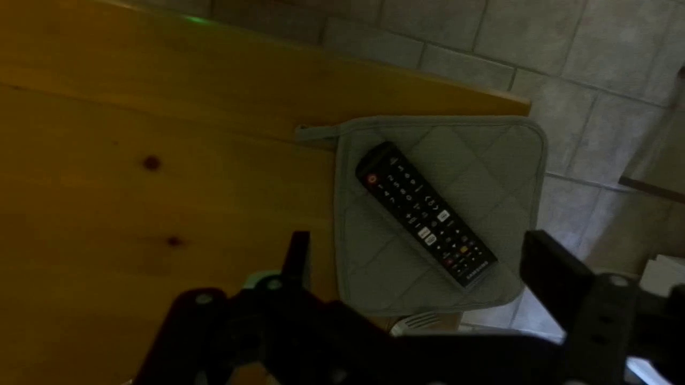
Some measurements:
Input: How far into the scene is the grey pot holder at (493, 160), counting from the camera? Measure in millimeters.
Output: roughly 392mm
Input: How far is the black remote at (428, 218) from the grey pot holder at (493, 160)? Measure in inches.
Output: roughly 3.6in
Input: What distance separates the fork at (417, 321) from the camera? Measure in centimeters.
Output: roughly 43.4cm
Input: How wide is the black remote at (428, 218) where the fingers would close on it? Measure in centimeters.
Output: roughly 4.6cm
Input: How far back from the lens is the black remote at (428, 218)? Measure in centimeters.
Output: roughly 37.1cm
